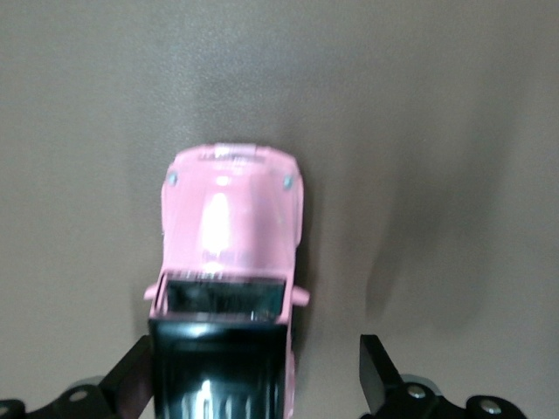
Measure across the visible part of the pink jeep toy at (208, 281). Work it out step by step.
True size ≈ 5.1 cm
Edge pixels: (158, 281), (293, 281)
Size in the image = 293 - 158 = 135 px
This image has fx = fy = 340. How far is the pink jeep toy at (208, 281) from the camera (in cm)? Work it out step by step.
Distance = focal length * true size / size in the image = 340 * 5.1 / 135 = 12.8 cm
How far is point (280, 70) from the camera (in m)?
0.133
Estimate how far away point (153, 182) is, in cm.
14.3
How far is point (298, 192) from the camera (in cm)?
13.8
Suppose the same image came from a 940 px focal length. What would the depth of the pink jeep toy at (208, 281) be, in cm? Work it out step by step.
Distance = focal length * true size / size in the image = 940 * 5.1 / 135 = 35.5 cm
